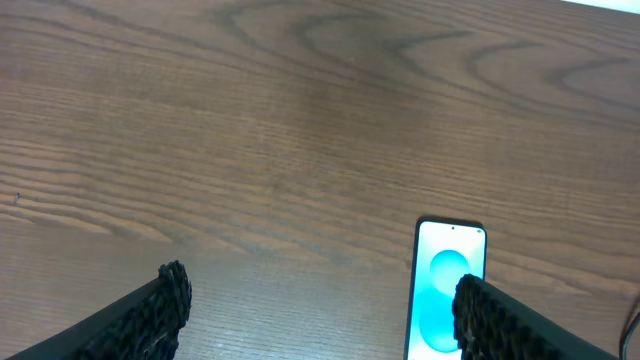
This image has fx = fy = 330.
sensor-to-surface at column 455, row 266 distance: 0.34 metres.
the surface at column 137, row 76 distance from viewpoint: 0.35 metres.
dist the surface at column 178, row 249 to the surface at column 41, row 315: 0.14 metres.
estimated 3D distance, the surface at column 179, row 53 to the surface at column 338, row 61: 0.18 metres.
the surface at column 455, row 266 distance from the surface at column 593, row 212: 0.18 metres.
